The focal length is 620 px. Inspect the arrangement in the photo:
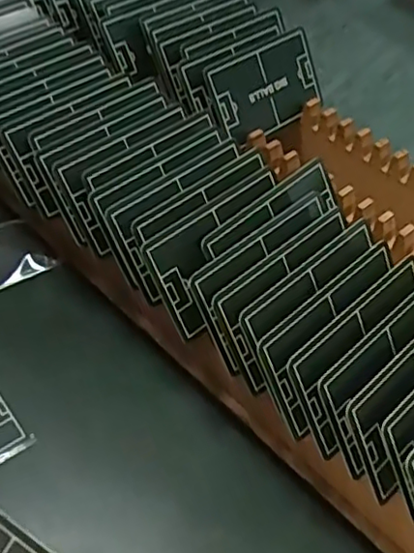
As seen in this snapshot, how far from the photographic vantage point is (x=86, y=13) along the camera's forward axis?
1.403 ft

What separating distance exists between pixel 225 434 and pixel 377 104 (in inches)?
12.79

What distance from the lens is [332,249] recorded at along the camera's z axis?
0.274 meters

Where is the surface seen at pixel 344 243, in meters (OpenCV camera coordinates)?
(0.062, -0.015, 0.277)

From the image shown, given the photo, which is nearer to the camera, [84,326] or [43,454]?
[43,454]

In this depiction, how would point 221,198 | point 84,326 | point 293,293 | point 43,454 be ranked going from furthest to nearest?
point 84,326, point 43,454, point 221,198, point 293,293

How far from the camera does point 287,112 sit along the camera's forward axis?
39.7cm

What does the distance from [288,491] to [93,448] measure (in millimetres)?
107

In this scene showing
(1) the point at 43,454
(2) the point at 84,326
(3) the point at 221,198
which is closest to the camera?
(3) the point at 221,198

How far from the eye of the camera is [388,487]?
24.1cm

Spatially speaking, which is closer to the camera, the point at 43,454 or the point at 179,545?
the point at 179,545

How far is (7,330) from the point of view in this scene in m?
0.382

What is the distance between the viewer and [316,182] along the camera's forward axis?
0.309 metres

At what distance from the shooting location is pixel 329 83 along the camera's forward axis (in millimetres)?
535

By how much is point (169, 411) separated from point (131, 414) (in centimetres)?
2.2

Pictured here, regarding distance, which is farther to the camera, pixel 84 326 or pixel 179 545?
pixel 84 326

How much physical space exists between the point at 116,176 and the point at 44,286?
0.400 feet

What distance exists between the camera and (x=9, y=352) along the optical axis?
0.373m

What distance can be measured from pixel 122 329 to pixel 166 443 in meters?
0.077

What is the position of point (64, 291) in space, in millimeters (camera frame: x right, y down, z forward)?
(-89, 10, 394)

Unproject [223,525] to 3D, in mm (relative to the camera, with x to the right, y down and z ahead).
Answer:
(8, 123, 301)

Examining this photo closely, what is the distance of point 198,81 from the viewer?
0.369 metres
